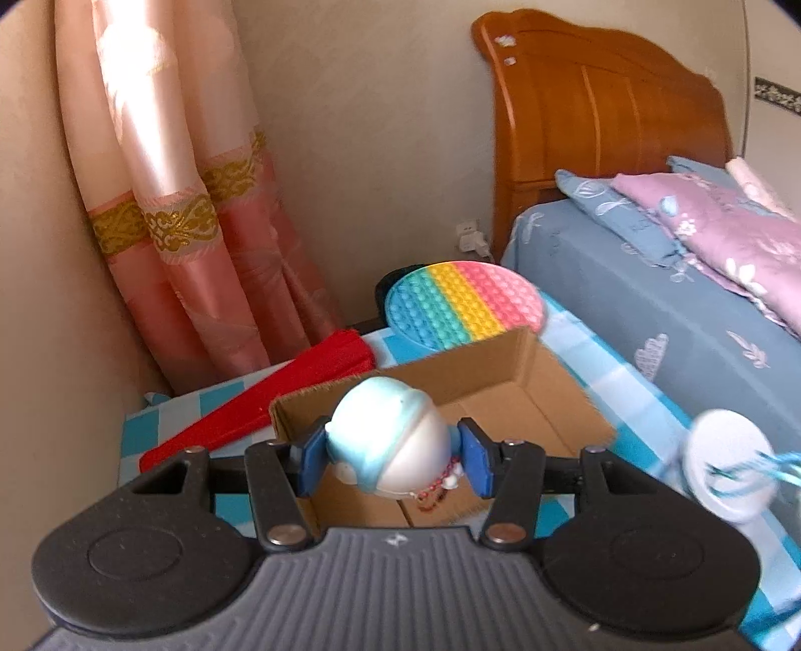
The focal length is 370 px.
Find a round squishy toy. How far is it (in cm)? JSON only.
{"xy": [388, 435], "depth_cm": 11.5}
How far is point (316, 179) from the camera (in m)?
0.95
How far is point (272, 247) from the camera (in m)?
0.53
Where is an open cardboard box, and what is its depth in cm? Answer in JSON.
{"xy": [506, 395], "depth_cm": 34.4}
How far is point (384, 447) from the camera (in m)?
0.11
